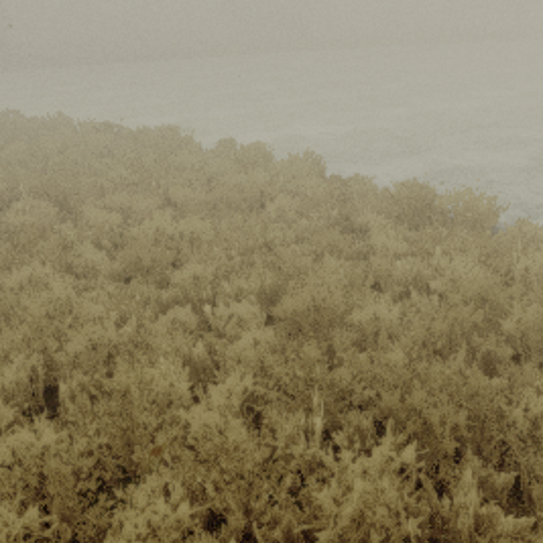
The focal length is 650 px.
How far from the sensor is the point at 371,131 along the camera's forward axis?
17.2 m

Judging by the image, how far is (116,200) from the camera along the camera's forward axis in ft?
31.9

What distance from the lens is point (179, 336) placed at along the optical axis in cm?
549

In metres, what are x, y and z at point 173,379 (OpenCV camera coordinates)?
(-0.70, 0.73, 4.69)

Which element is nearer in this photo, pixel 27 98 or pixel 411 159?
pixel 411 159

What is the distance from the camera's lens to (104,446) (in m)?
4.37

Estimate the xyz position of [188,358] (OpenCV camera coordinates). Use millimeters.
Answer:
(-710, 698, 5564)

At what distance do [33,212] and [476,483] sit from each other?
292 inches

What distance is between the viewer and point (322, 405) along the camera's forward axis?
444cm

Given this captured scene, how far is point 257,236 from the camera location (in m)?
7.99

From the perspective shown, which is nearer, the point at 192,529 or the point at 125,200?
the point at 192,529

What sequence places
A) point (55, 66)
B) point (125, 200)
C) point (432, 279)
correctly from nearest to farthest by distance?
1. point (432, 279)
2. point (125, 200)
3. point (55, 66)

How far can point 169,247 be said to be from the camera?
8523 millimetres

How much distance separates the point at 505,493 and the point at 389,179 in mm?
8471

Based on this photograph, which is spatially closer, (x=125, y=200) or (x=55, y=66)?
(x=125, y=200)

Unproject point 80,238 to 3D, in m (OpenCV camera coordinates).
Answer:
(-2.52, -0.47, 8.46)

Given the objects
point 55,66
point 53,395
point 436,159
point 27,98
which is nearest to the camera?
point 53,395

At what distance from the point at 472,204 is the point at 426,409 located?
465 cm

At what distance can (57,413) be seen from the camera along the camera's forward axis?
539 cm

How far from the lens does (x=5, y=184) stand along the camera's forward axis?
1125 cm

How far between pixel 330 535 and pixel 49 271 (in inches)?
179
